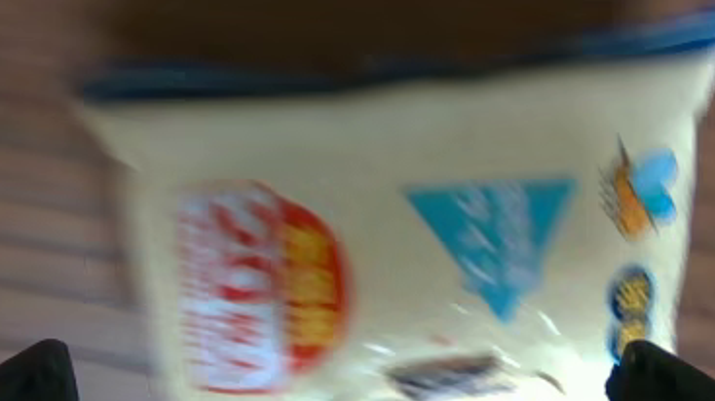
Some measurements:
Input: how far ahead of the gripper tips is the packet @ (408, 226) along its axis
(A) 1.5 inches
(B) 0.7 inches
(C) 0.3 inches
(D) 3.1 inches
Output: (A) 1.5 inches
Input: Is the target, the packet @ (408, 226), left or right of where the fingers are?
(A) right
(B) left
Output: (A) right
